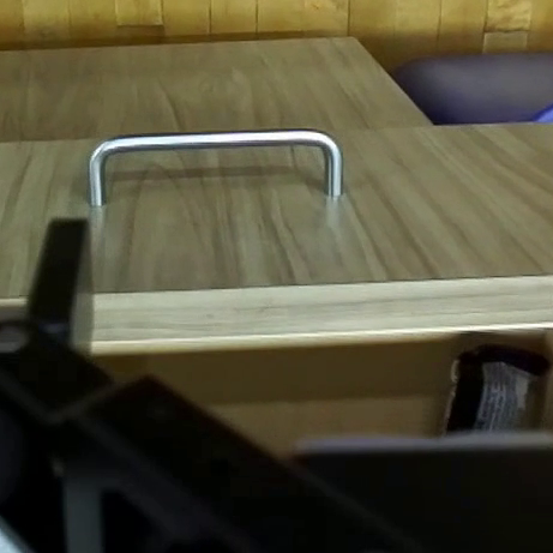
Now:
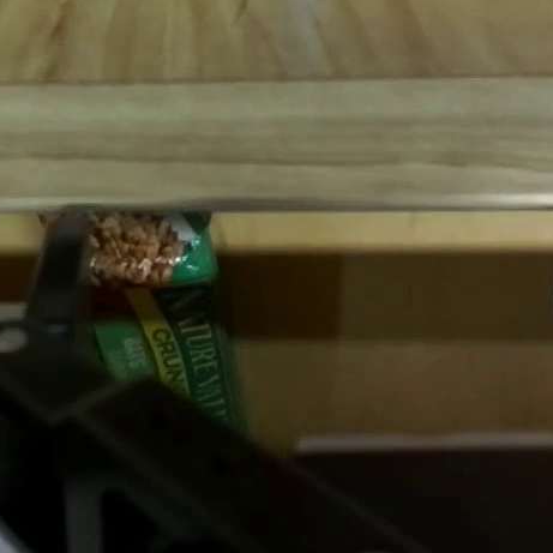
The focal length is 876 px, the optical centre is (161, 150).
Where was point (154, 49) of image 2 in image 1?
[6, 277]
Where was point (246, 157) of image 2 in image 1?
hidden
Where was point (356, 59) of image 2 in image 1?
[94, 281]
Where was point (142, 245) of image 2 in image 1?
hidden
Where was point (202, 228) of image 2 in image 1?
hidden
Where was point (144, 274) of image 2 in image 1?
hidden
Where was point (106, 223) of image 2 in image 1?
hidden
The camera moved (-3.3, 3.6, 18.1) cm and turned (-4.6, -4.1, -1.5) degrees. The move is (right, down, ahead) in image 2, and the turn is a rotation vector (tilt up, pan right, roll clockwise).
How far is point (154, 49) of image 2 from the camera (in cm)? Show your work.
Same point in image 1: (6, 277)
Lens distortion: small
With the camera's turn undone = (6, 277) rotated by (4.6, 4.1, 1.5) degrees = (69, 202)
Parallax in y = 202 − 49 = 153 px
Pixels from centre = 202 − 150 = 52 px
Depth = (focal length × move down − pixels from centre × move ahead) ÷ parallax = (876 × 3.6 − 52 × 18.1) ÷ 153 = (3153.6 − 941.2) ÷ 153 = 2212.4 ÷ 153 = 14.5 cm
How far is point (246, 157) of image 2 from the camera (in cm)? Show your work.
Same point in image 1: hidden, so can't triangulate
Estimated depth ≈ 13.5 cm
